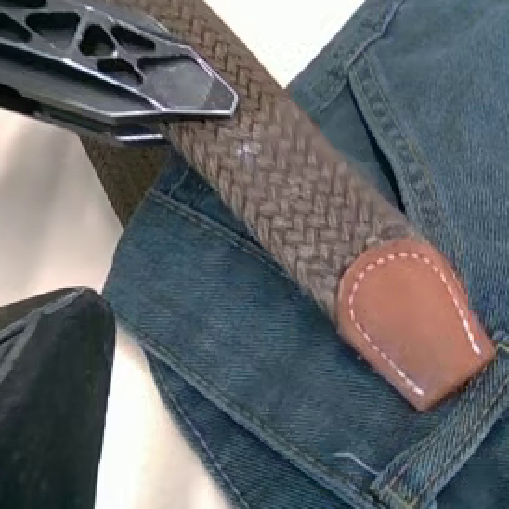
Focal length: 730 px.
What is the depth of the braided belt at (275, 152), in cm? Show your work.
Real span ≈ 3.1 cm
Edges: (223, 199), (311, 121)
Span in the image = √((311 - 223)² + (199 - 121)²) = 118 px
Depth = focal length · real span / span in the image = 730 · 3.1 / 118 = 19.2 cm
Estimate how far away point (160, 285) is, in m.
0.229
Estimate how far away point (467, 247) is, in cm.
21.5
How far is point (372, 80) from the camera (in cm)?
27.5
